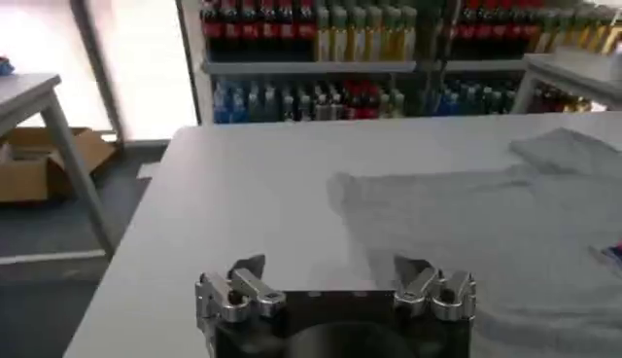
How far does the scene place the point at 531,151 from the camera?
1.839ft

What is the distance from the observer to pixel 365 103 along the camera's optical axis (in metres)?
1.416

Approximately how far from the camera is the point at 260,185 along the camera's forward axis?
1.509 ft

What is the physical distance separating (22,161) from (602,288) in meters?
2.086

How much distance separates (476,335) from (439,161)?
0.310 meters

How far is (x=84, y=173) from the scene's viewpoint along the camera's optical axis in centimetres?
102.0

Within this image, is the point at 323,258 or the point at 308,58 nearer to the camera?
the point at 323,258

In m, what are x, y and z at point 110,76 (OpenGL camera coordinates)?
(-1.144, 0.605, -1.805)

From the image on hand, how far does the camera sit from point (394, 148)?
0.563 metres

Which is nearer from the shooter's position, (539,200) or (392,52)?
(539,200)

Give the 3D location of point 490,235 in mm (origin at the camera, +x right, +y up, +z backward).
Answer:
(213, -63, -381)

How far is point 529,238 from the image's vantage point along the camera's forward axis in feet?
1.238

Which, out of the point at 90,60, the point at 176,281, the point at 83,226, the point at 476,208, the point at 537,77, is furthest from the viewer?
the point at 90,60

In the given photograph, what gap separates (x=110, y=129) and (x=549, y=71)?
2258 millimetres

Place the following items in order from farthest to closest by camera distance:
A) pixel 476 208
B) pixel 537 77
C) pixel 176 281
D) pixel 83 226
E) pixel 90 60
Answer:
pixel 90 60 > pixel 83 226 > pixel 537 77 > pixel 476 208 > pixel 176 281

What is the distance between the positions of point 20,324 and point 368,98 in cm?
153.3

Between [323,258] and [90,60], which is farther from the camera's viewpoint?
[90,60]

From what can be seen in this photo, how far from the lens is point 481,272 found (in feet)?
1.090

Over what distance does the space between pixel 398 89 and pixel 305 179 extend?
1204mm

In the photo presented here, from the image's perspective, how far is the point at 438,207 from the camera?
426 millimetres

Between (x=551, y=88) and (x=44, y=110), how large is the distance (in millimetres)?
2049

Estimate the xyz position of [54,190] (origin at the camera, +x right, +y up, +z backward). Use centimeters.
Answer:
(-130.0, -3.6, -160.8)

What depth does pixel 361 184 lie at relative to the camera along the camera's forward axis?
0.465m
